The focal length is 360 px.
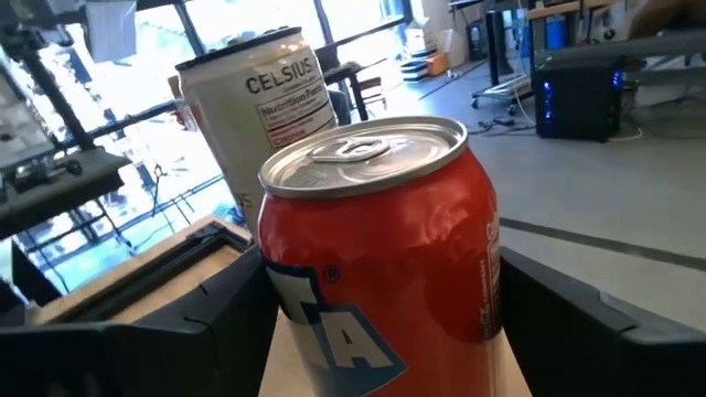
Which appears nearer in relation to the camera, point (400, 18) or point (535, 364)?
point (535, 364)

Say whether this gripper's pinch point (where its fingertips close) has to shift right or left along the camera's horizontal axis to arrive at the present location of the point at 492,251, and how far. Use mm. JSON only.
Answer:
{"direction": "right", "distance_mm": 21}

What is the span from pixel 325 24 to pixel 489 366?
15.238 feet

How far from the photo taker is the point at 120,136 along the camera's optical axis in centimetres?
297.4

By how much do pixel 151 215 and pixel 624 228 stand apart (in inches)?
135.73

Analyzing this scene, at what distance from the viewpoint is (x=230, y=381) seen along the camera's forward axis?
0.227 feet

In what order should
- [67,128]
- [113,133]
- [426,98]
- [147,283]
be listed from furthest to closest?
[426,98] > [113,133] > [67,128] > [147,283]

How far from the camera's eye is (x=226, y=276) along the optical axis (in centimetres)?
8.0

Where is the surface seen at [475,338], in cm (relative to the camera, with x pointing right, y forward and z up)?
(2.8, 8.8, -3.4)

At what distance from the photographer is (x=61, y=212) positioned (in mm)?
839

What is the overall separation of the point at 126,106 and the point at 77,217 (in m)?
1.015

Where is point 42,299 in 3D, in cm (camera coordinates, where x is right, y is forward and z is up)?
(-105.1, 117.6, -32.9)

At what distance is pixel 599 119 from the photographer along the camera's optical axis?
2418 mm

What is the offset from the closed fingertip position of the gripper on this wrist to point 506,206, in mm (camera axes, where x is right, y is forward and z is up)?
(820, 1934, -21)

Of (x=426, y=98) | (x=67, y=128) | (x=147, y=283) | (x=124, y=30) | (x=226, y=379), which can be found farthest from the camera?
(x=426, y=98)

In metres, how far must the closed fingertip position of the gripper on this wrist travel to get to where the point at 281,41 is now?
0.090

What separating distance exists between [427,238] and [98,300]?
689mm

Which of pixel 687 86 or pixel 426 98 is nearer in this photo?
pixel 687 86

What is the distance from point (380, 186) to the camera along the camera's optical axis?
7.4 cm

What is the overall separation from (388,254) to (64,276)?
11.410ft

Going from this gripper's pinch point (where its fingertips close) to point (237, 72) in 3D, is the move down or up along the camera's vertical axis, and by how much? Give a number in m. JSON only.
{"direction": "up", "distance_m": 0.064}

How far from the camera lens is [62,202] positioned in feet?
2.744

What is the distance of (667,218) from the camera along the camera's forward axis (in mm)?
1631

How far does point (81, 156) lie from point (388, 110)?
3.480m

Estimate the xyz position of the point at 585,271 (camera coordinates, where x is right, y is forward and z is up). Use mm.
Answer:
(946, 1506, -303)

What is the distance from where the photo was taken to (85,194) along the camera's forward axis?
2.842ft
